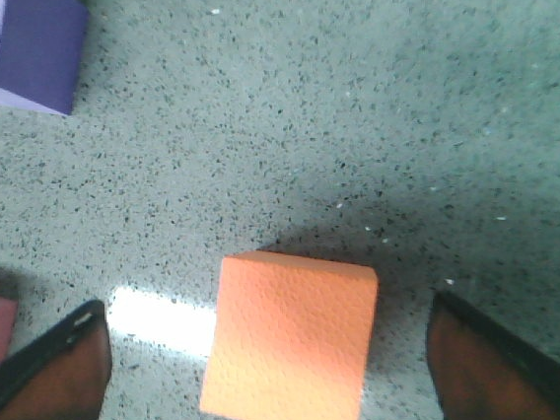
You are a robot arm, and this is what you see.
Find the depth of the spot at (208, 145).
Roughly 0.253m
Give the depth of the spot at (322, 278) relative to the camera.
Roughly 0.180m
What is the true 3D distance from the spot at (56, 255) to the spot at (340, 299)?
Roughly 0.166m
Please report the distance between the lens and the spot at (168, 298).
Roughly 0.252m
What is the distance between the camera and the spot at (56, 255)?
Roughly 0.262m
